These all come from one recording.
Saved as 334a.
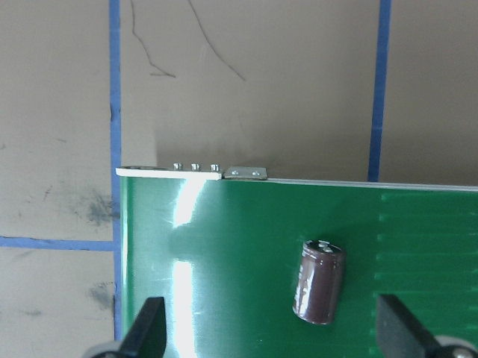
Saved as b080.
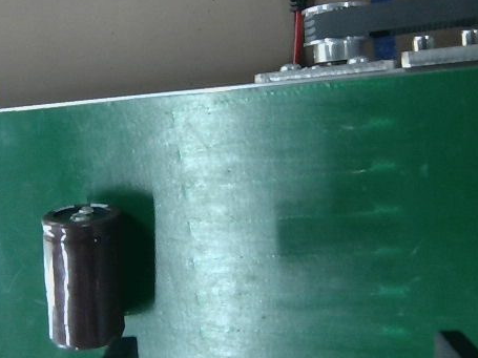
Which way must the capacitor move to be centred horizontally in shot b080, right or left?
right
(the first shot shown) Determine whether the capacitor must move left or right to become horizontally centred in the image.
left
